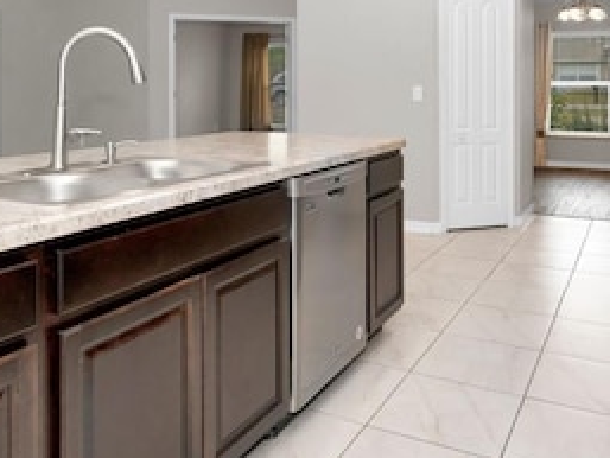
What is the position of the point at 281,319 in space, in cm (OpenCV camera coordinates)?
(-8, 27, 212)

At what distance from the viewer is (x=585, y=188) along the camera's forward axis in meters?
7.78

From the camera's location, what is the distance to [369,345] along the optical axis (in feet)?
9.90

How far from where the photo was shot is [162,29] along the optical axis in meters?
6.91

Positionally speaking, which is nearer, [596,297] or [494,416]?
[494,416]

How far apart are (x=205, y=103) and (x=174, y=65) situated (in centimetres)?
265

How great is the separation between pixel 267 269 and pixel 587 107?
360 inches

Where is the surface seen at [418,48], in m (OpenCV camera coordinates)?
(0.92, -1.48, 5.10)

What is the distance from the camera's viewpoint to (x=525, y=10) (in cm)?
554

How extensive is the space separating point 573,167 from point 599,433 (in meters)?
8.32

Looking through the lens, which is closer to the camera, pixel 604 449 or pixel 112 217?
pixel 112 217

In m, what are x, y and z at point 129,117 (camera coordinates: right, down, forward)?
(-1.98, -1.29, 7.19)

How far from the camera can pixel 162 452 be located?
165cm

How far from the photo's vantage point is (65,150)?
201 cm

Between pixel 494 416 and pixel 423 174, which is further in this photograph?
pixel 423 174

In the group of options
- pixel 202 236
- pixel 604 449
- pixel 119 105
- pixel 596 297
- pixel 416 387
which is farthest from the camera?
pixel 119 105

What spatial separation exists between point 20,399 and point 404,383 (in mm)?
1725

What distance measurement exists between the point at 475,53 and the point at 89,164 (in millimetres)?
3963

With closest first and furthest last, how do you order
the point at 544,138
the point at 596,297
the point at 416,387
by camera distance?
the point at 416,387, the point at 596,297, the point at 544,138

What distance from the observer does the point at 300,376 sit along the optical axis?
89.3 inches

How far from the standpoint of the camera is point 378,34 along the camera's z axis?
5233mm

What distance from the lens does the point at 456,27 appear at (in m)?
5.12

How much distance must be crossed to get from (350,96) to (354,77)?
0.55 ft
